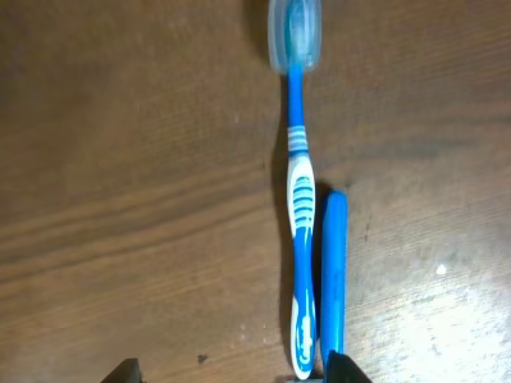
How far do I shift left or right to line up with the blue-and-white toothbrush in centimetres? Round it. 3 cm to the right
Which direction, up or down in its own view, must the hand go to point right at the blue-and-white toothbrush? up
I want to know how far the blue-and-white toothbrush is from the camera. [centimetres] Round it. 19 cm
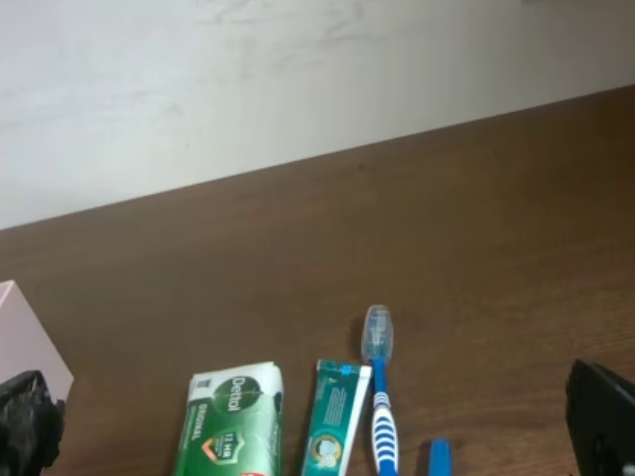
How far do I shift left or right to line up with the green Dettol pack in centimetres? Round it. 3 cm to the left
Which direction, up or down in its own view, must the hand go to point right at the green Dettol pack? down
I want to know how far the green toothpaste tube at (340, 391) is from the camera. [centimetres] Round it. 29 cm
